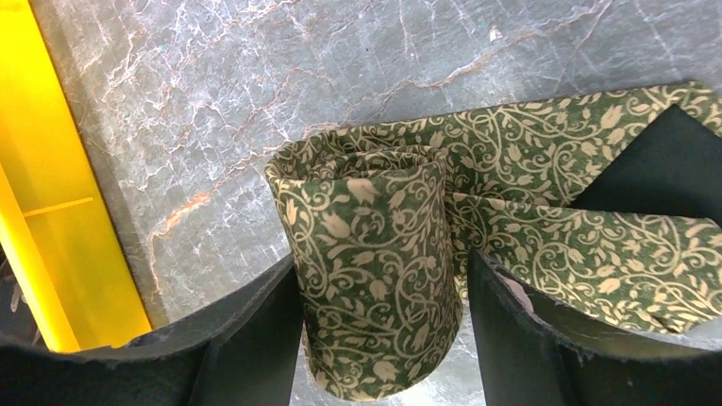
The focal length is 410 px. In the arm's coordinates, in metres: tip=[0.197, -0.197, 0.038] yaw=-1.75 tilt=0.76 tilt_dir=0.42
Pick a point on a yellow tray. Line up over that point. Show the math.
Yellow tray: at (56, 232)
Where the gripper would land: (386, 260)
Offset right in the picture ≈ -0.235 m
Offset up in the picture ≈ -0.025 m, ignoring height (the point only appears above the landing spot because of the viewpoint)
Picture right, in the arm's axes = (cos(yaw), sin(yaw)) = (cos(-1.75), sin(-1.75)) = (-0.178, -0.984)
Picture up, in the arm's axes = (-sin(yaw), cos(yaw)) = (0.984, -0.178)
Move = offset right × picture right + offset up × picture up = -0.235 × (-0.178, -0.984) + (-0.025) × (0.984, -0.178) = (0.017, 0.236) m
Goal = tip + move = (0.197, -0.197) + (0.017, 0.236) = (0.214, 0.039) m
Distance to move = √(0.017² + 0.236²) = 0.237 m
Lined up before the move (within 0.02 m)? 0.237 ≥ 0.02, so no
